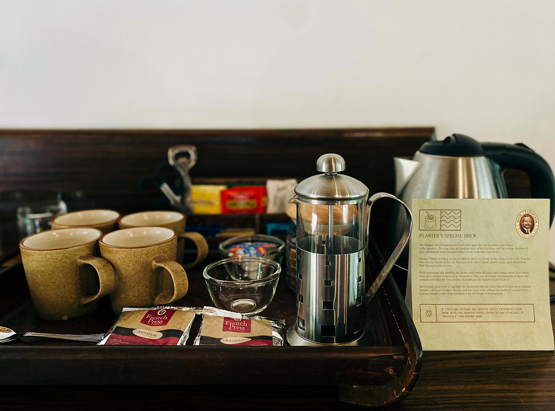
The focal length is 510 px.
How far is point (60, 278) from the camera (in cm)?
61.1
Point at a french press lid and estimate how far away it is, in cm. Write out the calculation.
Position in the image: (330, 183)
Endpoints: (298, 183), (367, 187)
Apparent span = √((367 − 298)² + (187 − 183)²) = 69 px
True span ≈ 7.3 cm
Distance from the camera = focal length × true span ÷ apparent span = 510 × 7.3 ÷ 69 = 54.0 cm
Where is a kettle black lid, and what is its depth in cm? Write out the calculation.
Position in the image: (454, 147)
Endpoints: (420, 147), (481, 146)
Apparent span = √((481 − 420)² + (147 − 146)²) = 61 px
True span ≈ 8.2 cm
Distance from the camera = focal length × true span ÷ apparent span = 510 × 8.2 ÷ 61 = 68.6 cm
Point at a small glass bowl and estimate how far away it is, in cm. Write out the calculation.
Position in the image: (242, 283)
Endpoints: (206, 285), (277, 281)
Apparent span = √((277 − 206)² + (285 − 281)²) = 71 px
True span ≈ 9.1 cm
Distance from the camera = focal length × true span ÷ apparent span = 510 × 9.1 ÷ 71 = 65.4 cm
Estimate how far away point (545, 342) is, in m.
0.604
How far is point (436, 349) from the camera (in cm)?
60.2
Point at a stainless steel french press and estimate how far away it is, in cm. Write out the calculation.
Position in the image: (333, 255)
Endpoints: (328, 342), (340, 156)
Apparent span = √((340 − 328)² + (342 − 156)²) = 186 px
True span ≈ 20.7 cm
Distance from the camera = focal length × true span ÷ apparent span = 510 × 20.7 ÷ 186 = 56.8 cm
